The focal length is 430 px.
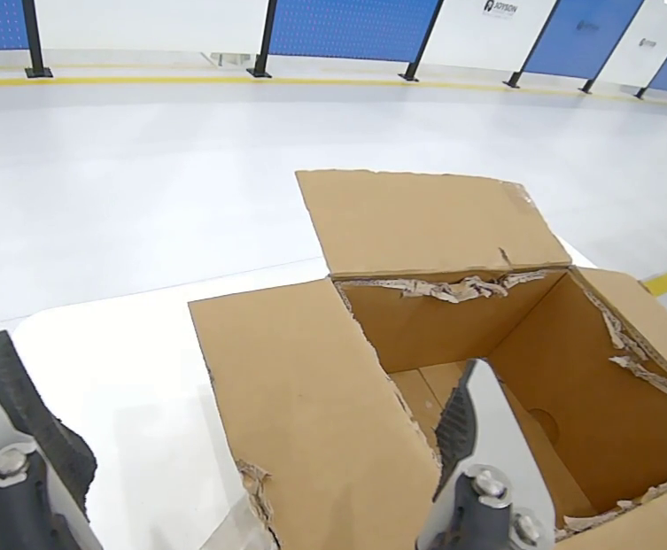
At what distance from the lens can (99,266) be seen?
4.480 feet

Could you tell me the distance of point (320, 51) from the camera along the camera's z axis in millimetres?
3277

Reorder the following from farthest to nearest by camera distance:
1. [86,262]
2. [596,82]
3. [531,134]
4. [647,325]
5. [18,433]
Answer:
[596,82] → [531,134] → [86,262] → [647,325] → [18,433]

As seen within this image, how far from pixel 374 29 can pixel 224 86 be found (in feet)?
4.16

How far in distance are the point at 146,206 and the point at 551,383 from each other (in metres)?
1.58

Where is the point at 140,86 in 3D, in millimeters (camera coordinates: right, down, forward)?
(-1132, -1127, 2503)

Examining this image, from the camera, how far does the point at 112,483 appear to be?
318 millimetres

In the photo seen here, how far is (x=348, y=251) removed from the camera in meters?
0.38

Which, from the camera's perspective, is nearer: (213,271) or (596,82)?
(213,271)

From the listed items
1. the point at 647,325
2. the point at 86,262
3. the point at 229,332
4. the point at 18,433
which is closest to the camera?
the point at 18,433

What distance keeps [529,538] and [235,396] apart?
7.77 inches

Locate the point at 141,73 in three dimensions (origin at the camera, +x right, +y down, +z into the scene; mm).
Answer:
(-1184, -1261, 2638)

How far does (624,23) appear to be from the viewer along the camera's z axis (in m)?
4.68

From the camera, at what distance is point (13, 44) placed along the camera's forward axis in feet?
7.13

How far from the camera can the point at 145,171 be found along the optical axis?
6.102ft

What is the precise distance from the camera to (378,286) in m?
0.39

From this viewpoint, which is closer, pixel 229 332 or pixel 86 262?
pixel 229 332

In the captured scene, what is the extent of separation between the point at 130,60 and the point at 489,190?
280.3 centimetres

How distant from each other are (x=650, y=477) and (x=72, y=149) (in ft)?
7.21

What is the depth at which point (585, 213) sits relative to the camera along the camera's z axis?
276.5 centimetres

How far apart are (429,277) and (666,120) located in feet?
20.06

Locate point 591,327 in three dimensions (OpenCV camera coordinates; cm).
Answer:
(26.9, 5.6, 49.0)

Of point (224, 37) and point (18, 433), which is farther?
point (224, 37)
